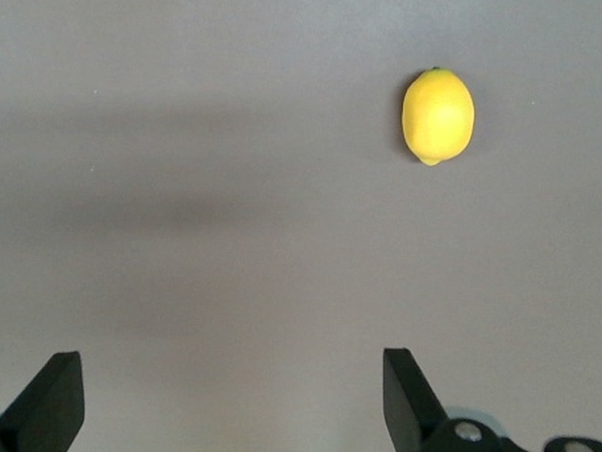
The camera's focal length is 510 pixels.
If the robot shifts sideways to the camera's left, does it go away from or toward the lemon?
away from

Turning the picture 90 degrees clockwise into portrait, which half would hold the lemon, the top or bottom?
bottom

